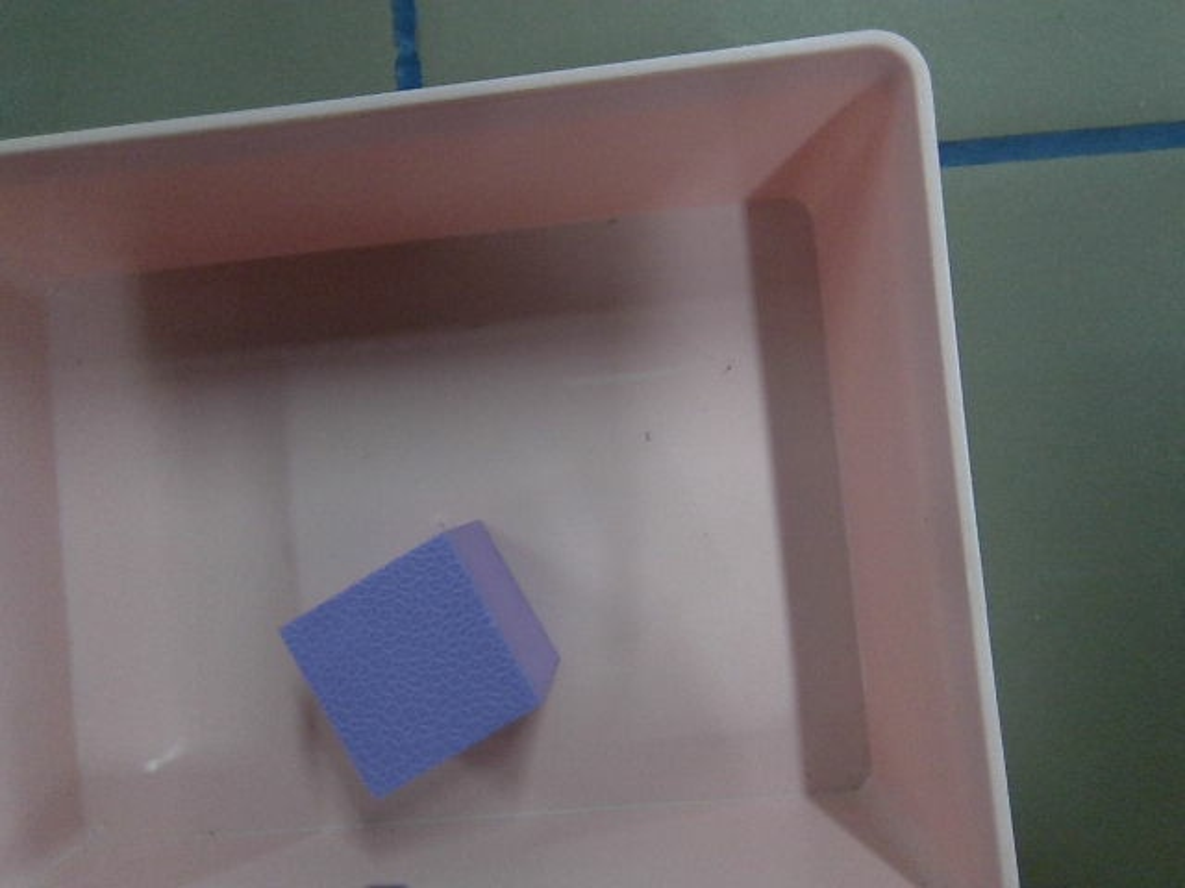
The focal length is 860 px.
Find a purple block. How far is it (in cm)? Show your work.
Pixel: (430, 655)
Edges: (377, 572), (475, 742)
Span in pixels = sqrt((475 - 377)^2 + (742 - 572)^2) = 196 px
Real span ≈ 6.1 cm
Distance = focal length * real span / span in pixels = 860 * 6.1 / 196 = 26.8 cm
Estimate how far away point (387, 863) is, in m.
0.305
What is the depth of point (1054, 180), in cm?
32.0
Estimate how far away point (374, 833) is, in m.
0.325
